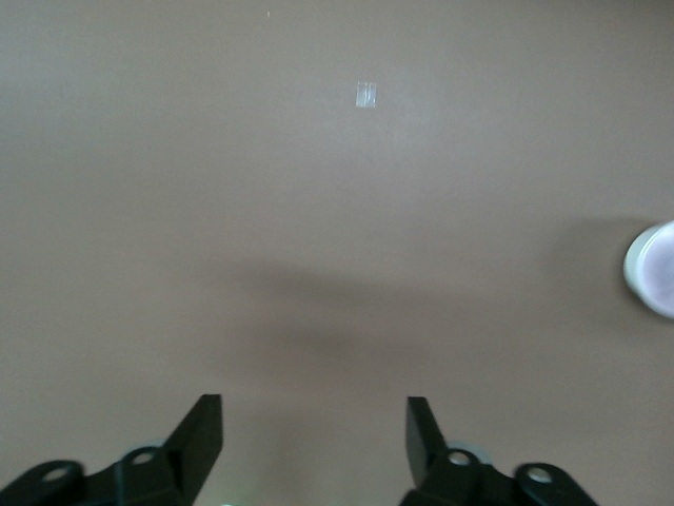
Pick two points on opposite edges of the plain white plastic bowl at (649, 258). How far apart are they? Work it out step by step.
True size: about 9.7 cm
Opposite edges: (648, 229), (648, 307)
Size in the image = 307 - 229 = 78 px
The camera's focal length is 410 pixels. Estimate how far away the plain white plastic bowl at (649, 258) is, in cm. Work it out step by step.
Distance = focal length * true size / size in the image = 410 * 9.7 / 78 = 51.0 cm
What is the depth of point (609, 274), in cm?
53.3
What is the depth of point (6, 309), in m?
0.61
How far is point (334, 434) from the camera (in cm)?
60.0
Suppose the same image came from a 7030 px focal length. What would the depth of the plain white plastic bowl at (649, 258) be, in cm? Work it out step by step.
Distance = focal length * true size / size in the image = 7030 * 9.7 / 78 = 874.2 cm
